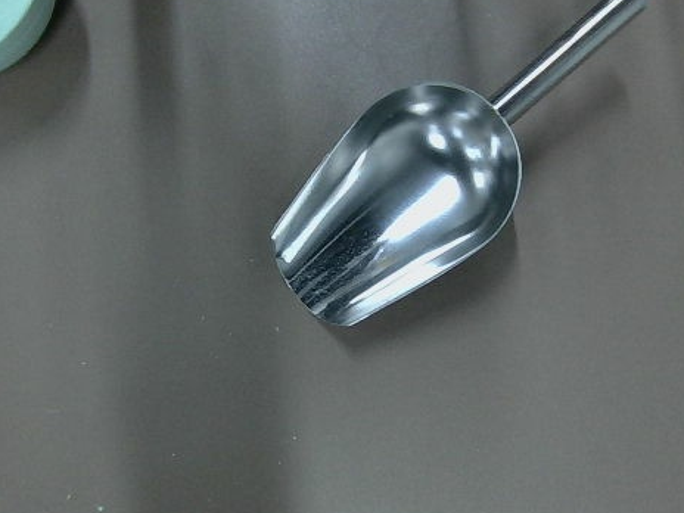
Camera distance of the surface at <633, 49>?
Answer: Estimated at 15.9 in.
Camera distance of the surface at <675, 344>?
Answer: Estimated at 14.8 in.
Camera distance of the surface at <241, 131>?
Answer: Estimated at 16.2 in.
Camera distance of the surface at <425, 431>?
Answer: Estimated at 14.9 in.
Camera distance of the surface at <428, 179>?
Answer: Estimated at 14.5 in.
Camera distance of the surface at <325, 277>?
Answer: Estimated at 14.7 in.
